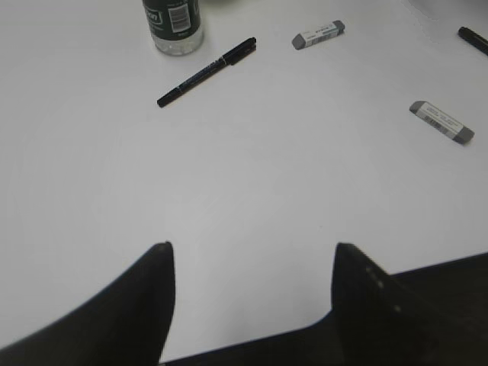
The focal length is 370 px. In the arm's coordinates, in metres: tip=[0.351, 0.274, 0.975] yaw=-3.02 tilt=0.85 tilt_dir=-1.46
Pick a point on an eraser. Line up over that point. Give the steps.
Eraser: pixel (441, 121)
Spot straight below the gripper: (244, 327)
Gap right in the image ≈ 0.202 m
Gap up in the image ≈ 0.198 m
Image right, in the arm's axes = (cos(yaw), sin(yaw)) = (cos(-3.02), sin(-3.02)) = (-0.993, -0.121)
Image up, in the arm's axes = (-sin(yaw), cos(yaw)) = (0.121, -0.993)
Move = gap right × image right + gap up × image up = 0.202 × (-0.993, -0.121) + 0.198 × (0.121, -0.993) = (-0.177, -0.221) m
Goal = tip + move = (0.351, 0.274) + (-0.177, -0.221) = (0.174, 0.053) m
Distance to move = √((-0.177)² + (-0.221)²) = 0.283 m
Lined up before the move (within 0.02 m)? 0.283 ≥ 0.02, so no
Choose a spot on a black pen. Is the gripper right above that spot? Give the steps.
Black pen: pixel (246, 47)
Spot straight below the gripper: (244, 327)
Gap right in the image ≈ 0.001 m
Gap up in the image ≈ 0.303 m
Image right, in the arm's axes = (cos(yaw), sin(yaw)) = (cos(-3.02), sin(-3.02)) = (-0.993, -0.121)
Image up, in the arm's axes = (-sin(yaw), cos(yaw)) = (0.121, -0.993)
Move = gap right × image right + gap up × image up = 0.001 × (-0.993, -0.121) + 0.303 × (0.121, -0.993) = (0.036, -0.301) m
Goal = tip + move = (0.351, 0.274) + (0.036, -0.301) = (0.387, -0.027) m
Distance to move = √(0.036² + (-0.301)²) = 0.303 m
Lined up (within 0.02 m)? 0.303 ≥ 0.02, so no
